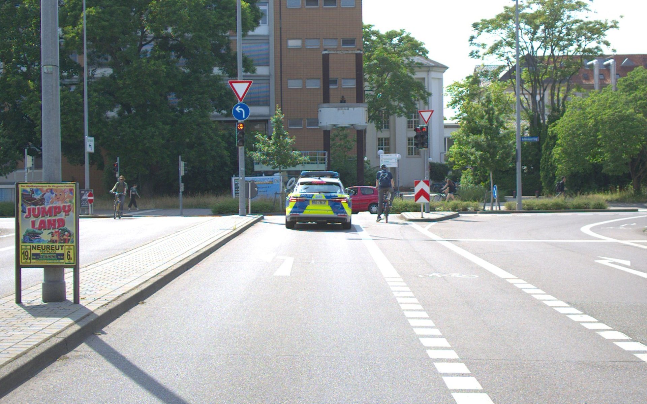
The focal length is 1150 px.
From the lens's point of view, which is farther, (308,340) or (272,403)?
(308,340)

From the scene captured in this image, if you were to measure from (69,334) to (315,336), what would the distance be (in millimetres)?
2401

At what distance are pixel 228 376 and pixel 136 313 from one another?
3778mm

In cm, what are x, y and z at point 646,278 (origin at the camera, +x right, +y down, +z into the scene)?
(498, 123, 1769)

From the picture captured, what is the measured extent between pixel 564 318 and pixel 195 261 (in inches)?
286

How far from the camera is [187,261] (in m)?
18.3

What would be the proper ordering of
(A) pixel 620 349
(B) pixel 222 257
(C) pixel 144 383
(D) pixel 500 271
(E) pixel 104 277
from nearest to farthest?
(C) pixel 144 383
(A) pixel 620 349
(E) pixel 104 277
(D) pixel 500 271
(B) pixel 222 257

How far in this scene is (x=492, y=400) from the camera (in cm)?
826

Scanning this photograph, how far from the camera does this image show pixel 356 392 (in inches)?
332

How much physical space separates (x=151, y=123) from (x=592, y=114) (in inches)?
1133

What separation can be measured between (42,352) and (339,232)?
2081cm

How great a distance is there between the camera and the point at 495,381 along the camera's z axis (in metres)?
8.78

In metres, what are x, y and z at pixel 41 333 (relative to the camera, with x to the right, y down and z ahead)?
(-2.44, 1.18, 10.05)

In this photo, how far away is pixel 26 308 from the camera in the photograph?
11.9 m

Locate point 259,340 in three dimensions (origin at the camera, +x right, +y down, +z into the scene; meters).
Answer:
(-0.57, 1.32, 10.77)

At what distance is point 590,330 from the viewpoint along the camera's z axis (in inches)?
470

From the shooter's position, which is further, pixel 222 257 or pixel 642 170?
pixel 642 170

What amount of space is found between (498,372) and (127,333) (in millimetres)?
3734

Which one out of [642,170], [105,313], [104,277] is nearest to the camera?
[105,313]

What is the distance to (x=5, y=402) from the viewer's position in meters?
7.70

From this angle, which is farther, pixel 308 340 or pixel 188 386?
pixel 308 340

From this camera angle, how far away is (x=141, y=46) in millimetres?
75699

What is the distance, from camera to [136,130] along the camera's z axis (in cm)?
7565
